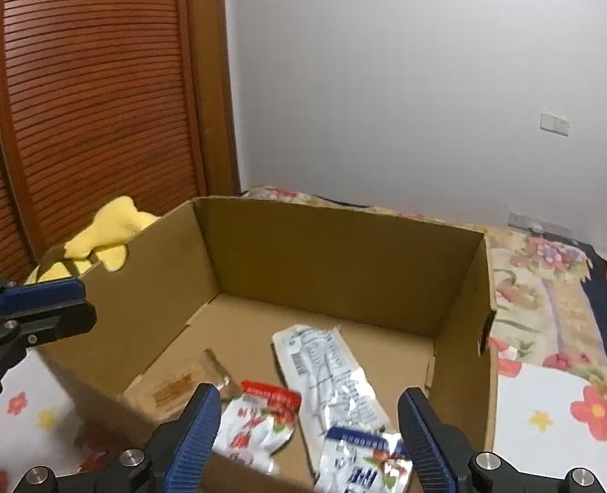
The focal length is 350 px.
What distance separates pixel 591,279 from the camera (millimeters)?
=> approximately 877 millimeters
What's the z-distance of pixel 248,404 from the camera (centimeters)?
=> approximately 26.0 centimeters
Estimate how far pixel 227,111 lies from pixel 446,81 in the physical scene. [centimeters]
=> approximately 134.2 centimeters
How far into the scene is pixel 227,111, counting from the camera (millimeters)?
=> approximately 2116 millimeters
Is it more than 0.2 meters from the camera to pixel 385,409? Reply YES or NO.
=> YES
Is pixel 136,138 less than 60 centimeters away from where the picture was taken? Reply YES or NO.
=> NO
